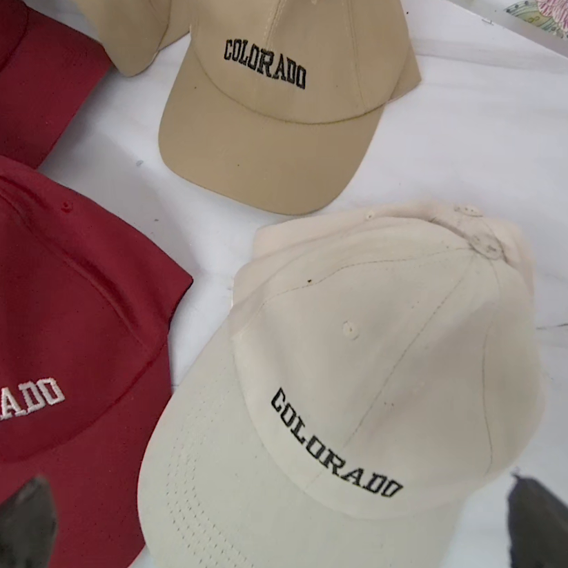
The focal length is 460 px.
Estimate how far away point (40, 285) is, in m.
0.269
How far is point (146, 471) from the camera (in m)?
0.260
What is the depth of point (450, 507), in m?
0.274
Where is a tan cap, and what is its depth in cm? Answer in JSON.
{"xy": [301, 53], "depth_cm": 34.3}
